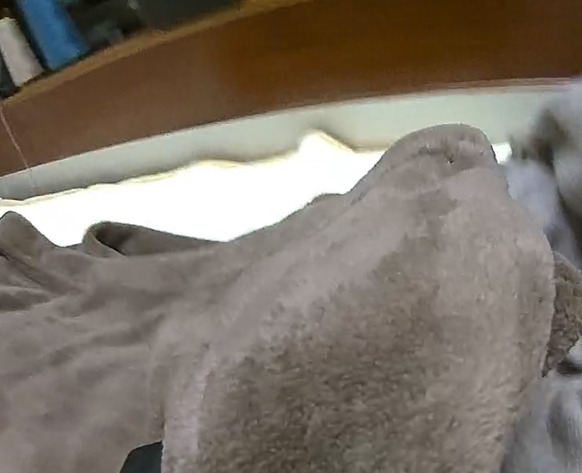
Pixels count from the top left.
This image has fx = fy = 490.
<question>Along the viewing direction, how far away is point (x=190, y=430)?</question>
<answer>roughly 0.069 meters</answer>
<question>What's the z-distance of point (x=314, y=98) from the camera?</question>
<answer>roughly 0.443 meters</answer>
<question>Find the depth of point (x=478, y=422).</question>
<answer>roughly 0.064 meters</answer>
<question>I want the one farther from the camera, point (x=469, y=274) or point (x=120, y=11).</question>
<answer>point (x=120, y=11)</answer>
